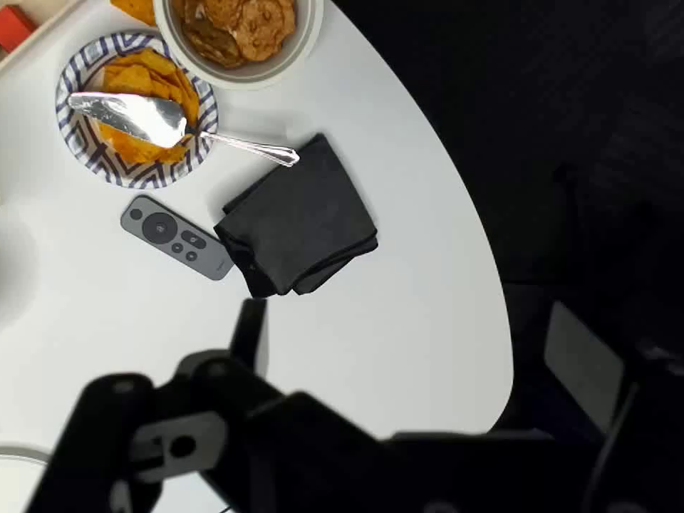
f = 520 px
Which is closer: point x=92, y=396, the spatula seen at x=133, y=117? Point x=92, y=396.
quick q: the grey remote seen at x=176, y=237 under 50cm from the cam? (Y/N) N.
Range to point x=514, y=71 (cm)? 144.2cm.
